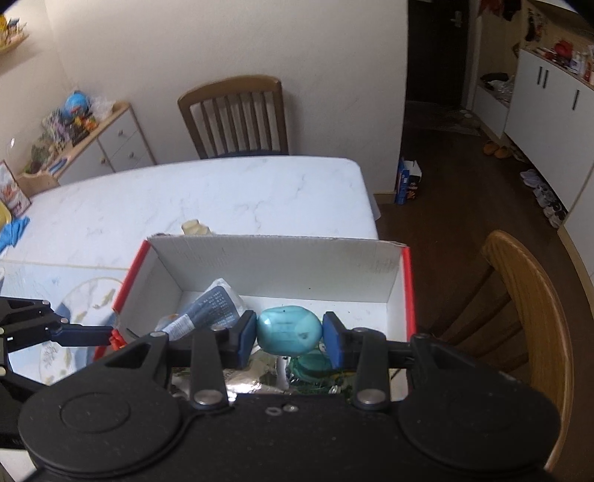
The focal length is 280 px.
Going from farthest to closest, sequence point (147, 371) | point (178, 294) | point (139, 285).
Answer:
point (178, 294)
point (139, 285)
point (147, 371)

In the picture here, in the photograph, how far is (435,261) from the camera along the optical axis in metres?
1.220

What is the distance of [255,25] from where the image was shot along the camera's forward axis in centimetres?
80.9

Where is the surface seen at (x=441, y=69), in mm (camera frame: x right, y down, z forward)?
(1473, -1812, 1983)

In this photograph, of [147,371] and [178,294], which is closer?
[147,371]

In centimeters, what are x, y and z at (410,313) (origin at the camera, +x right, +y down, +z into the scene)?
(9.4, 4.7, 20.1)

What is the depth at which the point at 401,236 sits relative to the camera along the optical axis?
133.8cm

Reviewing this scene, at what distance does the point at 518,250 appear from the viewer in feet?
1.022

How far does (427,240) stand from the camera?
130.6cm

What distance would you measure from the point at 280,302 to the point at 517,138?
2.371 meters

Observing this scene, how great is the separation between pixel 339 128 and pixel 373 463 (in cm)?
131.0

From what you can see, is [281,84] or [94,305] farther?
[281,84]

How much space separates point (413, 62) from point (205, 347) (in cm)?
289.7

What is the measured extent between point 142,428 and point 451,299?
24.10 inches

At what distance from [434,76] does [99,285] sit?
301.4 centimetres

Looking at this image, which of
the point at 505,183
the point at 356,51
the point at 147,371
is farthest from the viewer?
the point at 505,183

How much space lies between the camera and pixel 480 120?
1999mm

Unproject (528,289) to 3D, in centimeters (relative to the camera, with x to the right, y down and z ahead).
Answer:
(34.6, 5.3, 29.1)

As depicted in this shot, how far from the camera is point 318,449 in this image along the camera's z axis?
42 millimetres

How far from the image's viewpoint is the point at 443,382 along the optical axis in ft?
0.189

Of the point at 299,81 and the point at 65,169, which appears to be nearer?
the point at 65,169

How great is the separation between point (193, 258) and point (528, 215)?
6.585 ft

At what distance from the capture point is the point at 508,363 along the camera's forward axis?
322 millimetres
